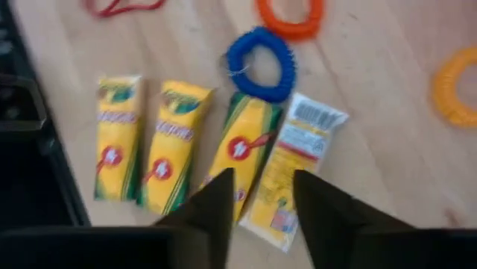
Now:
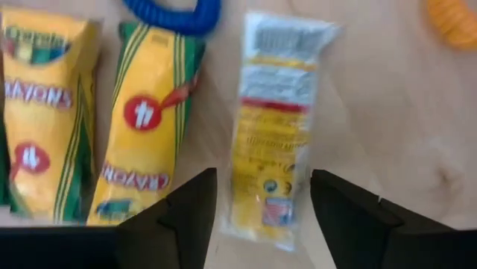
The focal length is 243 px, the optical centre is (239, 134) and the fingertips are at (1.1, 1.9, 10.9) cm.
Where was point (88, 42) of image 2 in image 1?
[208, 101]
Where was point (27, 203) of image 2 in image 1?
[150, 199]
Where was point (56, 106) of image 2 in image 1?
[183, 139]
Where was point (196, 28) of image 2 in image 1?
[276, 98]
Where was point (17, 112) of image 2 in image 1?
[160, 140]
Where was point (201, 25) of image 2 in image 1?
[279, 97]
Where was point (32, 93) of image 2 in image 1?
[172, 130]
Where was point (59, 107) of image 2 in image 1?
[185, 140]
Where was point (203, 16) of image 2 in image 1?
[281, 91]
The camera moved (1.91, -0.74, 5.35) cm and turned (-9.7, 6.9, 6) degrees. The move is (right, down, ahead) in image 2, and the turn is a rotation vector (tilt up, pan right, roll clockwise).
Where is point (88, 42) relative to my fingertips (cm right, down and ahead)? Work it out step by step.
In image 1: (208, 101)
Lens distortion: small
With the camera's turn undone = (208, 101) rotated by (9.7, -6.9, -6) degrees = (170, 62)
Parallax in x = 170 - 88 = 82 px
Pixels from centre = 170 - 239 = -69 px
Depth = (focal length * move right - pixels from centre * move ahead) / parallax = (243 * 1.91 - (-69) * 5.35) / 82 = (464.13 - (-369.15)) / 82 = 833.28 / 82 = 10.2 cm
Right of the camera = (x - centre x) * depth / focal length = (88 - 239) * 10.2 / 243 = -6.3 cm
Down from the camera = (y - centre y) * depth / focal length = (42 - 134) * 10.2 / 243 = -3.9 cm
Offset = (right, down, depth) - fingertips = (-6.3, -3.9, 10.2) - (1.1, 1.9, 10.9) = (-7.4, -5.8, -0.7) cm
If I closed now, would that point be between the fingertips? no
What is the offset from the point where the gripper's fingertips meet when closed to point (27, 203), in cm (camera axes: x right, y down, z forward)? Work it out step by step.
In image 1: (150, 199)
Lens distortion: small
With the camera's turn undone = (150, 199) rotated by (9.7, -6.9, -6) degrees = (124, 169)
Parallax in x = 124 - 27 = 97 px
Pixels from centre = 124 - 239 = -115 px
Depth = (focal length * move right - pixels from centre * move ahead) / parallax = (243 * 1.91 - (-115) * 5.35) / 97 = (464.13 - (-615.25)) / 97 = 1079.38 / 97 = 11.1 cm
Right of the camera = (x - centre x) * depth / focal length = (27 - 239) * 11.1 / 243 = -9.7 cm
Down from the camera = (y - centre y) * depth / focal length = (203 - 134) * 11.1 / 243 = 3.2 cm
Offset = (right, down, depth) - fingertips = (-9.7, 3.2, 11.1) - (1.1, 1.9, 10.9) = (-10.8, 1.3, 0.2) cm
If I closed now, would that point be between the fingertips? no
